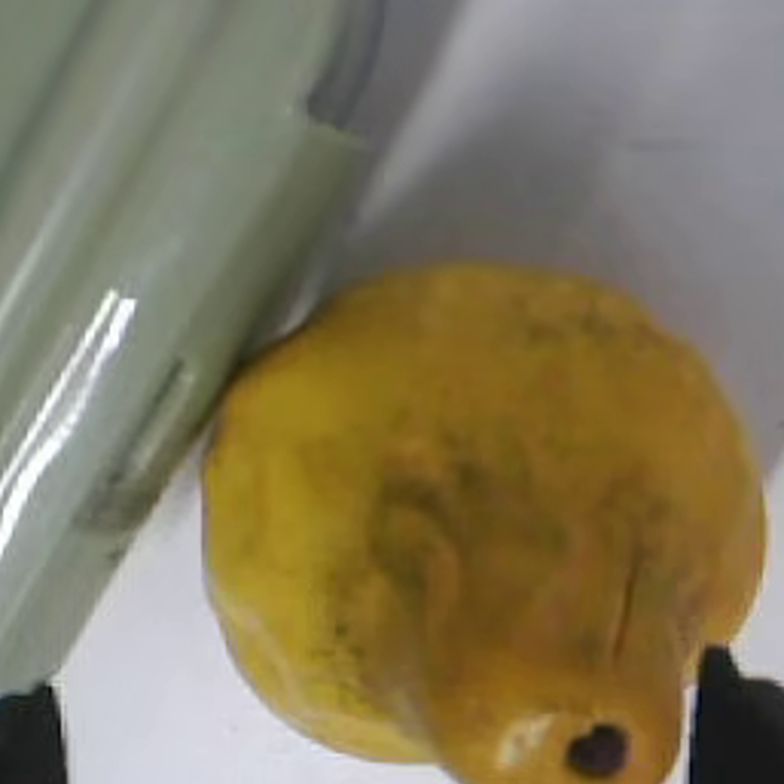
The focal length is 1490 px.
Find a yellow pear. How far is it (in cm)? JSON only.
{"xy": [483, 489], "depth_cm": 16.5}
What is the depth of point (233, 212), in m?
0.173
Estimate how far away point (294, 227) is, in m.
0.180
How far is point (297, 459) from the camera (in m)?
0.178
